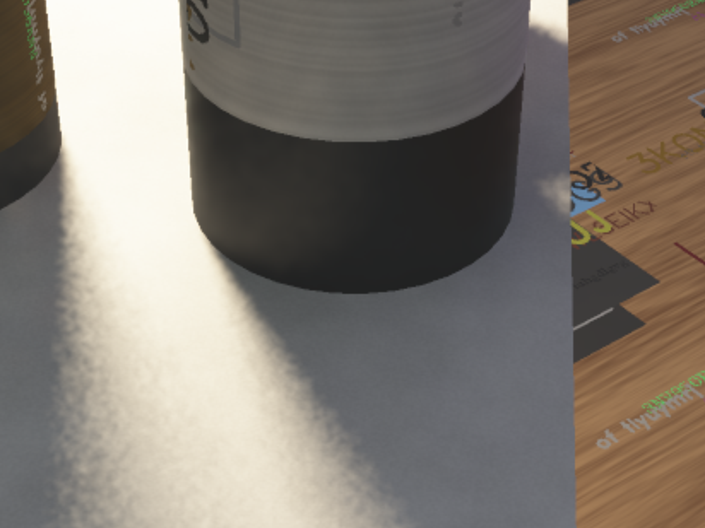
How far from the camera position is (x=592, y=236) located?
1159mm

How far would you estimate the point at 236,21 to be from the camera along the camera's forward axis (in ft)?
1.101

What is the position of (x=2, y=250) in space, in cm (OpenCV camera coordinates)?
(-7.9, -0.3, 38.0)

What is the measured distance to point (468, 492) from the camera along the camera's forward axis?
32.1cm

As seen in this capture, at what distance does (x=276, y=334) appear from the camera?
35.8 centimetres

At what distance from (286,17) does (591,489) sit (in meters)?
0.681

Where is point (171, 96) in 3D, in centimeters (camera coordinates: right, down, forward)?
(-4.6, -4.3, 43.1)

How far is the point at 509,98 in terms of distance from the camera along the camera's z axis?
360 mm

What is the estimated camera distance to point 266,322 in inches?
14.21

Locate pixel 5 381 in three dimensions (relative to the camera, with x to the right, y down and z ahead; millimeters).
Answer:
(-71, 24, 345)

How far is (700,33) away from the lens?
1378 millimetres

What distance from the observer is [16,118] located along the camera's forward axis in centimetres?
38.4

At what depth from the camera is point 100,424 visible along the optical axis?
0.336 metres
